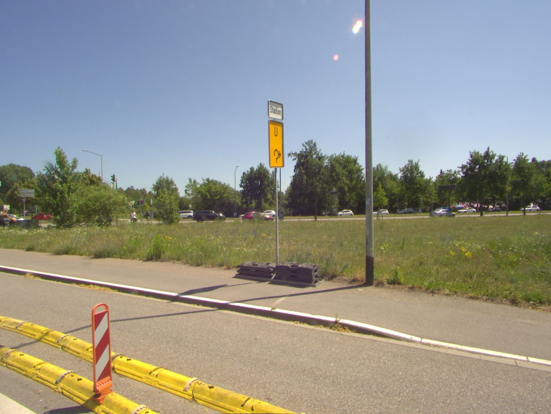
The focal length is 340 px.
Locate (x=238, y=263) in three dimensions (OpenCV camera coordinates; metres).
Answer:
(-0.93, 1.35, 8.39)

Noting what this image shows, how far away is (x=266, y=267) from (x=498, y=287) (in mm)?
4210

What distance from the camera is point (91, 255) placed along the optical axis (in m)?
10.8

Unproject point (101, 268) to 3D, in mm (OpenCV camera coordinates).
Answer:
(-4534, 1538, 8502)

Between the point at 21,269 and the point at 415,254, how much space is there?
1115 centimetres

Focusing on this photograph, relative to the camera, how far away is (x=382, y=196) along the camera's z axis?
50.0 m

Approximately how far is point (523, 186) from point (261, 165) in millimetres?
45543

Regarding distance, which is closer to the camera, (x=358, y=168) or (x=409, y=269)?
(x=409, y=269)

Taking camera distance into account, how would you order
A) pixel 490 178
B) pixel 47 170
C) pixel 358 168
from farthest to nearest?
pixel 358 168 > pixel 490 178 > pixel 47 170

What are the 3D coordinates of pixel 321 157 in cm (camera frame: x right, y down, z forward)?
(630, -649, 4713)

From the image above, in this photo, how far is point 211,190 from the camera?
66823 mm

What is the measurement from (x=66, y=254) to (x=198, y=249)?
5.20 metres

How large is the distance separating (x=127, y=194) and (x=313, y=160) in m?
25.7

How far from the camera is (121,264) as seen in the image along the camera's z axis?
29.7ft

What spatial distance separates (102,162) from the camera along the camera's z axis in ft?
162

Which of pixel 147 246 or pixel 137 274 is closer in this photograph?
pixel 137 274

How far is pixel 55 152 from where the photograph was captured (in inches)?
901

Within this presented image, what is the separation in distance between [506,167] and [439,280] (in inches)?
2272

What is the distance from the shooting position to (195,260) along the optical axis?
8.87 m

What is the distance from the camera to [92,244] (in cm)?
1089

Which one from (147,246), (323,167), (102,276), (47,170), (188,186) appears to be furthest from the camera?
(188,186)

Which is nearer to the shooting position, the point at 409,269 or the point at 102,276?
the point at 409,269

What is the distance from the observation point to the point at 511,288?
239 inches
